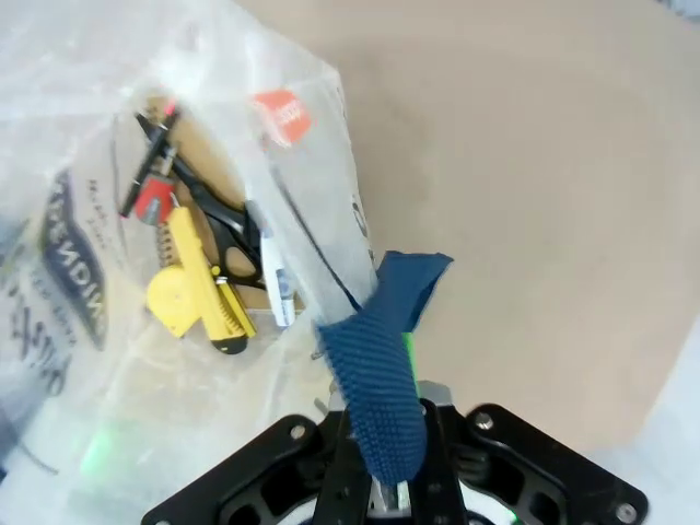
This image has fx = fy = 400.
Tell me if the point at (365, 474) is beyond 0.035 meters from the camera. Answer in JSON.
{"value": true}
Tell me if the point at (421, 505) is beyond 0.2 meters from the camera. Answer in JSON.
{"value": false}
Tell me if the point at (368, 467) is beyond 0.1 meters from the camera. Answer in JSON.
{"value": false}
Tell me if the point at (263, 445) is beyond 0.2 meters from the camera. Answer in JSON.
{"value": false}
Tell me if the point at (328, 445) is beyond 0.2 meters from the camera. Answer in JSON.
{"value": false}
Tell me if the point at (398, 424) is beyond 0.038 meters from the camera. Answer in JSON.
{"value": true}
